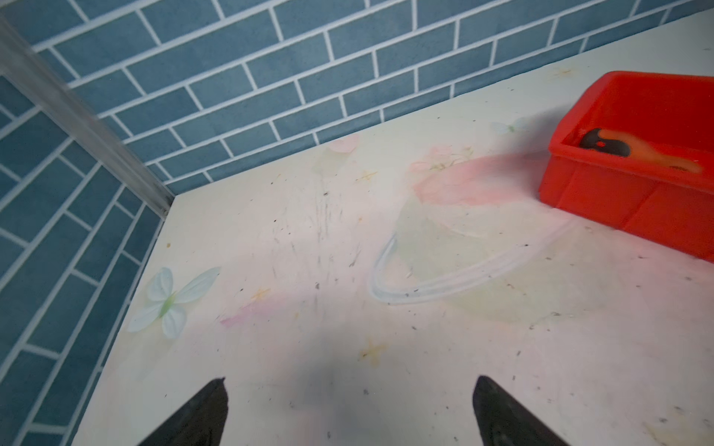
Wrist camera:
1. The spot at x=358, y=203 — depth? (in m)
0.320 m
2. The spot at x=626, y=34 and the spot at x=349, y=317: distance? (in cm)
61.6 cm
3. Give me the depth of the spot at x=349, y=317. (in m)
0.232 m
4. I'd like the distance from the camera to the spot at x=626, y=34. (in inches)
16.1 in
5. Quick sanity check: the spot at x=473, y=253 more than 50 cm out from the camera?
no
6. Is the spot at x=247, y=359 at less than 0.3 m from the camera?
yes
